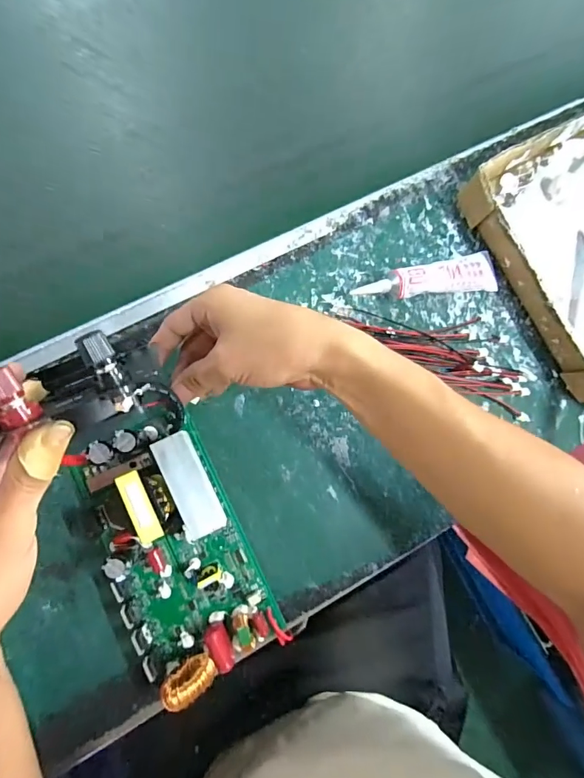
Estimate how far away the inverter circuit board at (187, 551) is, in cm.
29.4
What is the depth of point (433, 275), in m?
0.344
